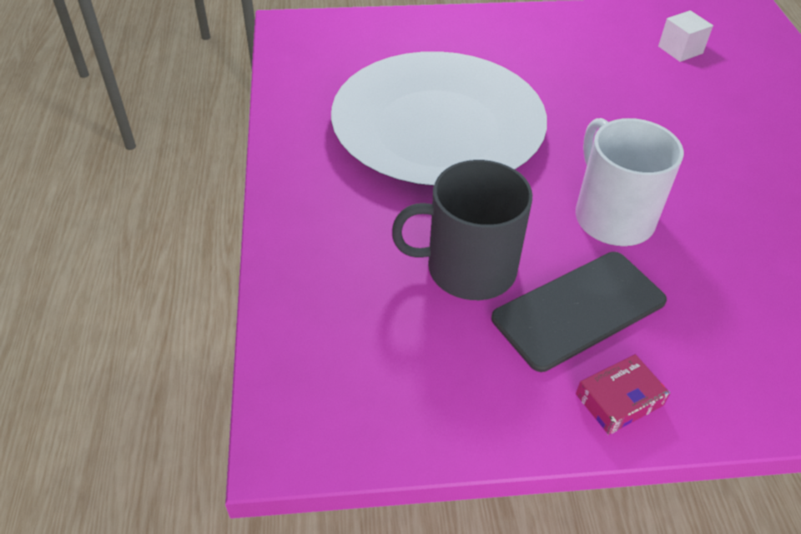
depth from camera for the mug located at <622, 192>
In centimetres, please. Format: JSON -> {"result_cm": 71.8}
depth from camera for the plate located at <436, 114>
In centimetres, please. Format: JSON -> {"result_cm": 89.8}
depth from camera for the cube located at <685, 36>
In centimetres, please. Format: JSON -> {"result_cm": 96.6}
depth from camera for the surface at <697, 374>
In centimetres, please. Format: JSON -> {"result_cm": 66.7}
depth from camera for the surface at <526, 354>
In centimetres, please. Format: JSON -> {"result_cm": 66.8}
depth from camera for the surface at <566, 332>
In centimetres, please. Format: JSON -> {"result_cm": 68.4}
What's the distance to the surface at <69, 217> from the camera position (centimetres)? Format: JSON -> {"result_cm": 182.4}
